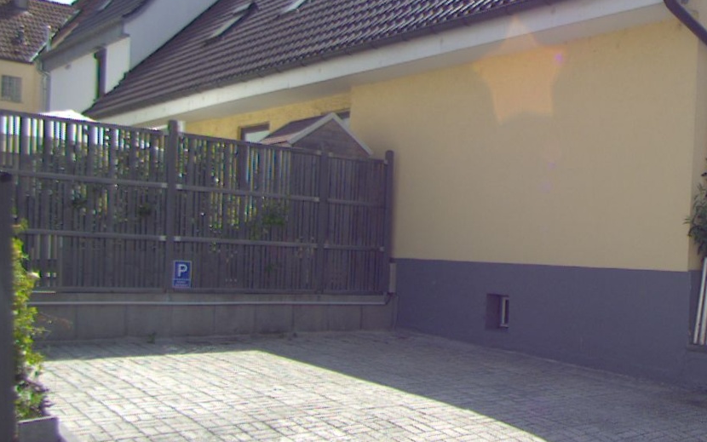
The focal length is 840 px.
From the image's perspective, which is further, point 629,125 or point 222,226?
point 222,226

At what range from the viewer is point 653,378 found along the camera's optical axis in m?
7.85

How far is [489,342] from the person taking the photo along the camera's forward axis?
9.92 meters

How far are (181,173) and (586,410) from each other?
5.88m

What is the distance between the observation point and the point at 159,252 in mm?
10386

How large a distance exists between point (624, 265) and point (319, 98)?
23.4ft

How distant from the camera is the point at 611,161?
28.0ft

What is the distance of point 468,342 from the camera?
33.3ft

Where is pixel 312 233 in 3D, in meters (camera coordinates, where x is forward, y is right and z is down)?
(11.35, -0.50, 0.17)

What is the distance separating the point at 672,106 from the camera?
7887 mm

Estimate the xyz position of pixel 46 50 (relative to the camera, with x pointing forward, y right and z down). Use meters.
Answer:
(28.60, -9.04, -4.91)

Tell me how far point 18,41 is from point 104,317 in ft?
80.7

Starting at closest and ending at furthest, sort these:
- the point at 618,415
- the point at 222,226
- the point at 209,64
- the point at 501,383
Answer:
the point at 618,415 → the point at 501,383 → the point at 222,226 → the point at 209,64

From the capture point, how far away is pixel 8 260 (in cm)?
658

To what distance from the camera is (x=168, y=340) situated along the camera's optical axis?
984 cm

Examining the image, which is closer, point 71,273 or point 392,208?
point 71,273

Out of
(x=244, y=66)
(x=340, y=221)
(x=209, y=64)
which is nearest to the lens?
(x=340, y=221)

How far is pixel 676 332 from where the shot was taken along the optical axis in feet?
25.1

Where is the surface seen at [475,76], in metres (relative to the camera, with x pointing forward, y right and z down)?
(10.56, 1.54, -1.75)

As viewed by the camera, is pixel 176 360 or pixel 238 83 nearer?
pixel 176 360

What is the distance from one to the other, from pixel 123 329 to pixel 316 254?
2.49m

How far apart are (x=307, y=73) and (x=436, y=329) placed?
4295 millimetres

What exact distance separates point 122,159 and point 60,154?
24.2 inches
